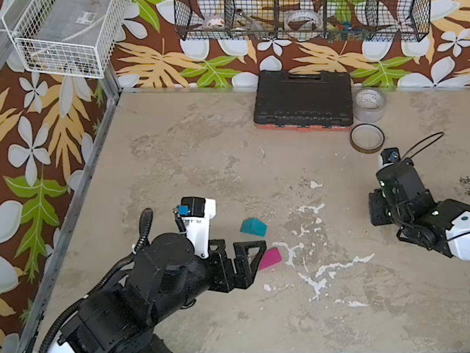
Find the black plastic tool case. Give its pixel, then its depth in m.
(282, 99), 1.155 m
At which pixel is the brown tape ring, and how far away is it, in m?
(365, 138), 1.106 m
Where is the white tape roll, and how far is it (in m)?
(301, 20), 1.007 m
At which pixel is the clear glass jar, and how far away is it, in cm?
(368, 103), 118.7 cm
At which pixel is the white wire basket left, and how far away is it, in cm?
(67, 20), 87.1 cm
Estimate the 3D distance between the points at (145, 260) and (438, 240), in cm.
42.0
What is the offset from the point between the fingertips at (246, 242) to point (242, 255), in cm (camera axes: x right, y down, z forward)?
0.6, -0.8, -9.8
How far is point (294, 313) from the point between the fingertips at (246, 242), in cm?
23.1
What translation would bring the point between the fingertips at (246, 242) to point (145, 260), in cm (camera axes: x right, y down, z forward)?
-9.9, -3.5, -21.3
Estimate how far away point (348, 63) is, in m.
1.184
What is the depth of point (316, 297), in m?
0.858
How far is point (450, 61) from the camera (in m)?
1.187
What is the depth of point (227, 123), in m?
1.155
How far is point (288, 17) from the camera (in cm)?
99.0
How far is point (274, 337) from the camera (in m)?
0.812
